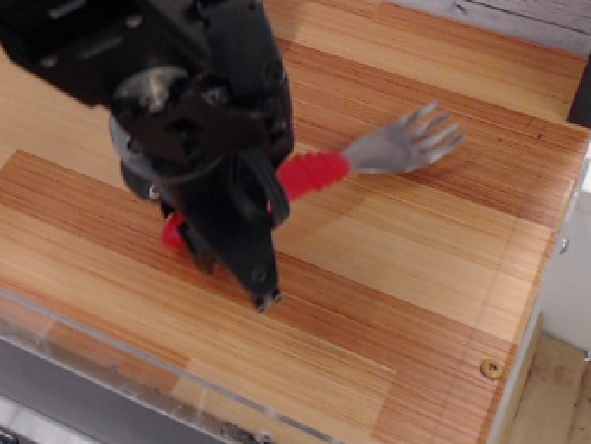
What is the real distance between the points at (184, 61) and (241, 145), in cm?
4.9
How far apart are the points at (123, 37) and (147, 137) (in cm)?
4.3
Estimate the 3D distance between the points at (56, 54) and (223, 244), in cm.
14.0
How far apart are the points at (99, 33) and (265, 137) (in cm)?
7.9
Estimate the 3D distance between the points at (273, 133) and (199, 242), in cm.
8.8
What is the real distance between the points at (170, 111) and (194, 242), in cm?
11.9
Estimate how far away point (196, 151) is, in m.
0.287
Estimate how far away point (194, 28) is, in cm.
24.9
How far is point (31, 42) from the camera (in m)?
0.234
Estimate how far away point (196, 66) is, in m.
0.257
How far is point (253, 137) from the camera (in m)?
0.289
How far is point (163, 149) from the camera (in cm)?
27.9
